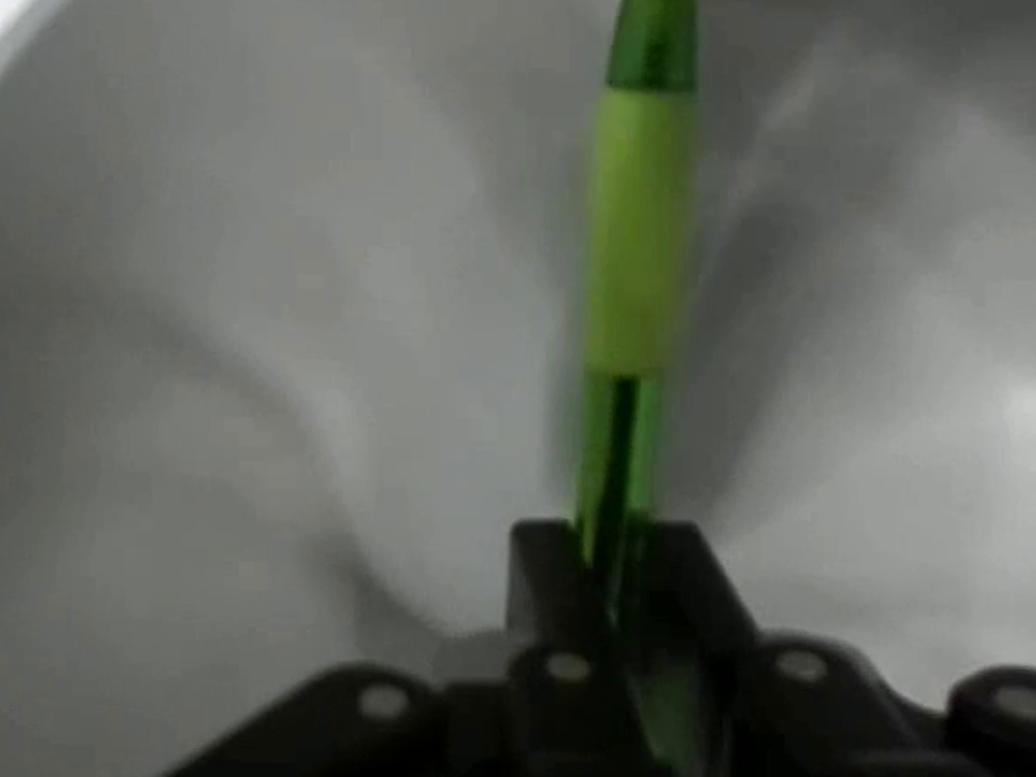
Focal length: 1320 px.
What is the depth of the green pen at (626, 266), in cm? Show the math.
Physical span ≈ 1.1 cm
Edge pixels: (584, 262), (684, 272)
Span in the image = sqrt((684 - 584)^2 + (272 - 262)^2) = 100 px
Distance = focal length * physical span / span in the image = 1320 * 1.1 / 100 = 14.5 cm
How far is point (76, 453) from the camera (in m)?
0.147
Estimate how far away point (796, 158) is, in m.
0.166
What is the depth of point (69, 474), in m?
0.147
